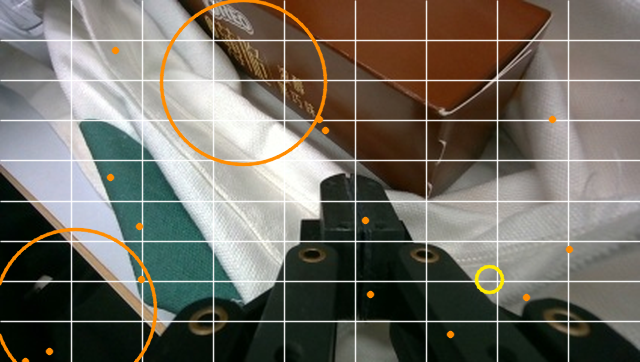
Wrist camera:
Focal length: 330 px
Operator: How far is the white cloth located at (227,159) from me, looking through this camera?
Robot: It's roughly 5 inches from the lens.
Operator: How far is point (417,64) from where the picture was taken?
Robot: It's 4 inches away.
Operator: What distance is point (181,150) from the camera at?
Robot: It's about 4 inches away.
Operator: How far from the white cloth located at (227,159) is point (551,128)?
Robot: About 5 inches, straight-line.
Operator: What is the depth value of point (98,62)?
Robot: About 6 inches.
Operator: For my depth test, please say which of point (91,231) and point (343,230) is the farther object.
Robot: Point (91,231), by depth.
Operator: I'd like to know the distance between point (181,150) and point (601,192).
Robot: It comes to 6 inches.
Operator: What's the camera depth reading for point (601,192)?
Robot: I'd estimate 5 inches.
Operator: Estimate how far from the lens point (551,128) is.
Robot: Roughly 5 inches from the viewpoint.
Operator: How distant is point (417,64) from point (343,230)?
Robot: Roughly 2 inches in a straight line.
